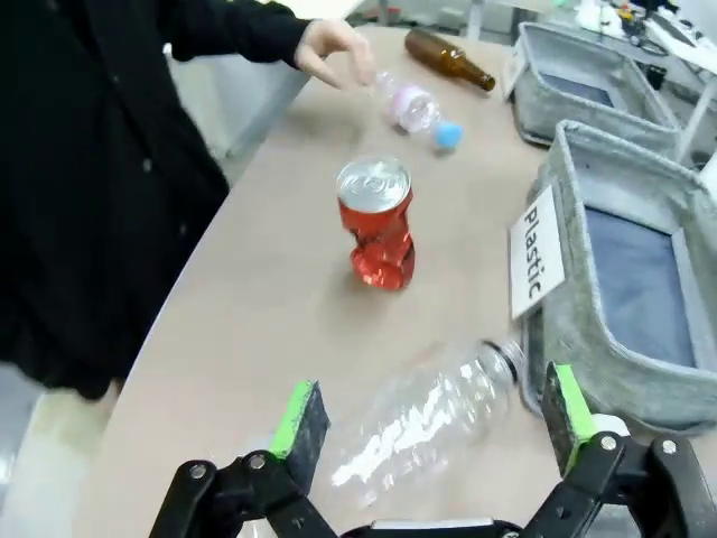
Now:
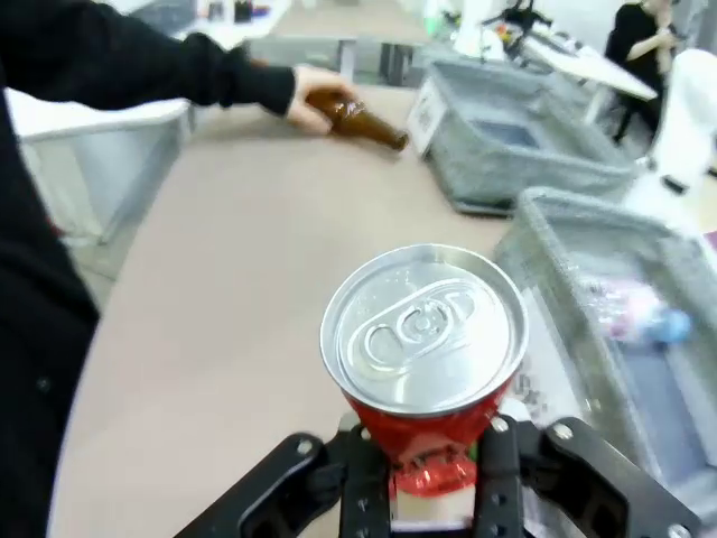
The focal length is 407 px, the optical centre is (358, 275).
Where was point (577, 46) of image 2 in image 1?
[697, 36]
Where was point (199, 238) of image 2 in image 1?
[320, 133]
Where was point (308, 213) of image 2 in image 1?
[405, 126]
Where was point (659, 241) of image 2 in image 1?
[690, 193]
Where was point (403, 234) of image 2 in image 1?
[475, 150]
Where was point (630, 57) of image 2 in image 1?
out of view
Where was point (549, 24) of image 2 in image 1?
[674, 10]
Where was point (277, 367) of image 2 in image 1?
hidden
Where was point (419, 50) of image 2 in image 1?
[542, 17]
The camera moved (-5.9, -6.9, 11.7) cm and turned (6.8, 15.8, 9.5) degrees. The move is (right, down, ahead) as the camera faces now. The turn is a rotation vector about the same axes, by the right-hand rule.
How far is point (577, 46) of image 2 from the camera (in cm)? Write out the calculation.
Match in image 1: (697, 36)
Lens distortion: too large to triangulate
Depth ≈ 178.4 cm
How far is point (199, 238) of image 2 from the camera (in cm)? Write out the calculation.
Match in image 1: (320, 133)
Lens distortion: too large to triangulate
Depth ≈ 37.7 cm
